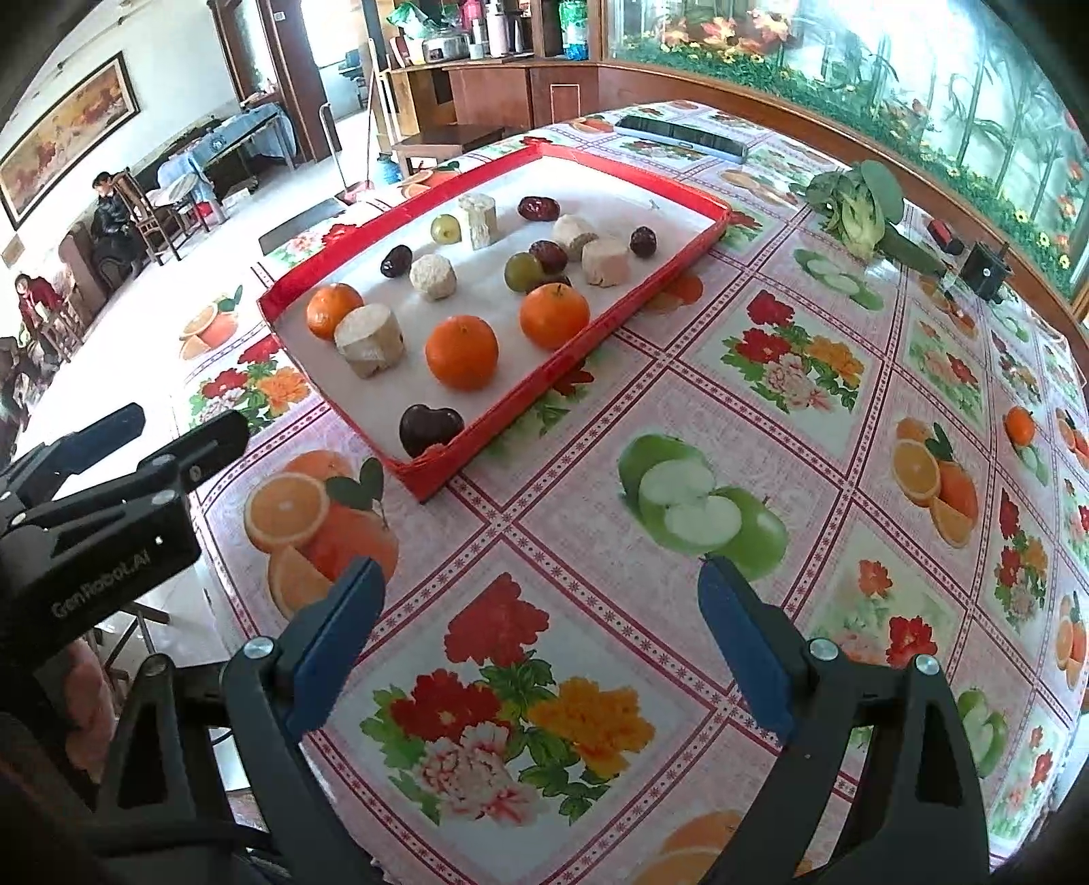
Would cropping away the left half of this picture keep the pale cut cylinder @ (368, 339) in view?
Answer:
no
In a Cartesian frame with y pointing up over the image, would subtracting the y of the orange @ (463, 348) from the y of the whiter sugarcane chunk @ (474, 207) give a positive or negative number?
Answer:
positive
